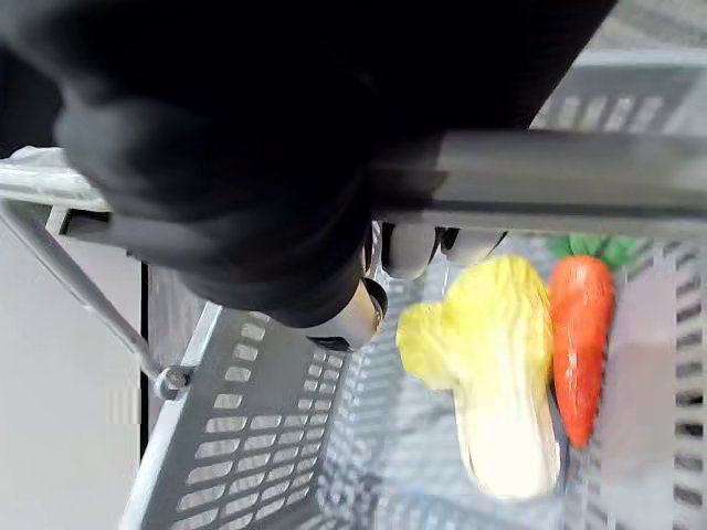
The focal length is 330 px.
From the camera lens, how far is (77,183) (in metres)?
0.135

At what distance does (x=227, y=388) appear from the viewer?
0.228 m

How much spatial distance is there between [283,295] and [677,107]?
25.0 cm

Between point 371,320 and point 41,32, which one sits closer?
point 41,32

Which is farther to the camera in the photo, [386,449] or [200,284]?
[386,449]

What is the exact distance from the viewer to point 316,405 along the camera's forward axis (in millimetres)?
313

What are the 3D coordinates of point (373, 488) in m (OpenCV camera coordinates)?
(0.025, 0.181, 0.286)

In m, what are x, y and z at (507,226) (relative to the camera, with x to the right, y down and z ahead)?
(0.031, -0.010, 0.064)

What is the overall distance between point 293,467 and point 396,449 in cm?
9.2

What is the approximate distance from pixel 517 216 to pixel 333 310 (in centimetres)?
4.6

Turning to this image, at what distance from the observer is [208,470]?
0.219 metres

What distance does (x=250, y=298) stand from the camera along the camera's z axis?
0.067 metres

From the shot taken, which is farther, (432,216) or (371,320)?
(371,320)

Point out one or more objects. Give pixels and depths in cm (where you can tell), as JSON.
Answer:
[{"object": "carrot", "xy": [581, 331]}, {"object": "handle", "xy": [554, 181], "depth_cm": 5.7}, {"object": "cabbage", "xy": [503, 388]}]

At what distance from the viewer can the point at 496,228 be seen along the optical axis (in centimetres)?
6.5

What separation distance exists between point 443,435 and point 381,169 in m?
0.282

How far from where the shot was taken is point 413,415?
0.301 m

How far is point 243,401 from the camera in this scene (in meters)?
0.242
